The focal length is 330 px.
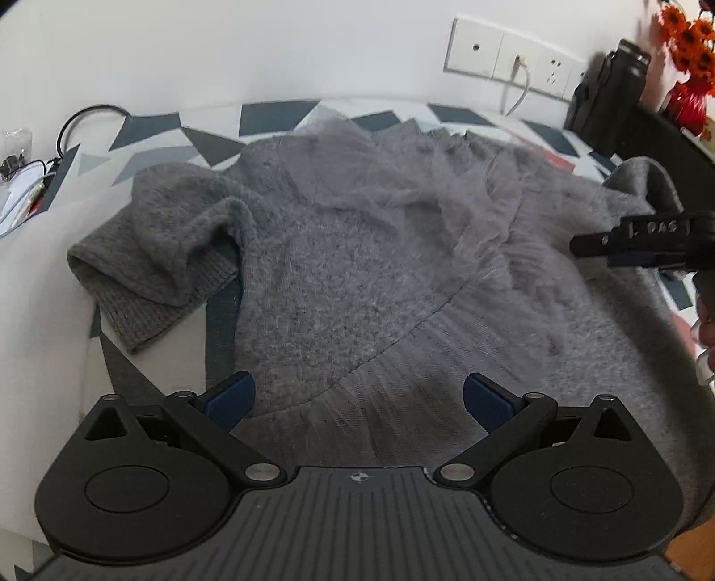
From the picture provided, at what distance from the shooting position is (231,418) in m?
0.114

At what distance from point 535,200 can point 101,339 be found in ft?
1.235

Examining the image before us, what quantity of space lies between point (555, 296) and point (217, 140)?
361 millimetres

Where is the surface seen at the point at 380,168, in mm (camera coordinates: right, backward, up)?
(18, -269, 107)

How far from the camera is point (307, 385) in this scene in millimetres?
164

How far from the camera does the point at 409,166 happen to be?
11.41 inches

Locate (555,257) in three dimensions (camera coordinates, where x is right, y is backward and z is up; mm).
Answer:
(159, -236, 31)

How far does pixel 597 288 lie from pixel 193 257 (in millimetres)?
307

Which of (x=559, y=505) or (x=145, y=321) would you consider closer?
(x=559, y=505)

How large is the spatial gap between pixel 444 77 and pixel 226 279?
0.444 meters

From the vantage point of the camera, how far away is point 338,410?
157 mm

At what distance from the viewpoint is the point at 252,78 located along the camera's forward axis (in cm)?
37.1

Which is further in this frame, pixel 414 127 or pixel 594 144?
pixel 594 144

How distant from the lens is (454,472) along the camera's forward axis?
6.0 cm

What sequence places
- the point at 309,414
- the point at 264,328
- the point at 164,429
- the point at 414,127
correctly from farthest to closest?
1. the point at 414,127
2. the point at 264,328
3. the point at 309,414
4. the point at 164,429

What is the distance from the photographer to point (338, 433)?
0.491 feet

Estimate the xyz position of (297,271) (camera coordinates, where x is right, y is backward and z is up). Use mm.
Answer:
(-37, -204, 15)

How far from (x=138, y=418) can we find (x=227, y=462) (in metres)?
0.038

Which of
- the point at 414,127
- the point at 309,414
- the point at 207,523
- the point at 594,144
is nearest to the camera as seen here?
the point at 207,523

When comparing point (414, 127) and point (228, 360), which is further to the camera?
point (414, 127)

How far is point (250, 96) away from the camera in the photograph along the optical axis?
15.33 inches

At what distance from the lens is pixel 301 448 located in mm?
145

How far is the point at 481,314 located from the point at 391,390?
77 mm
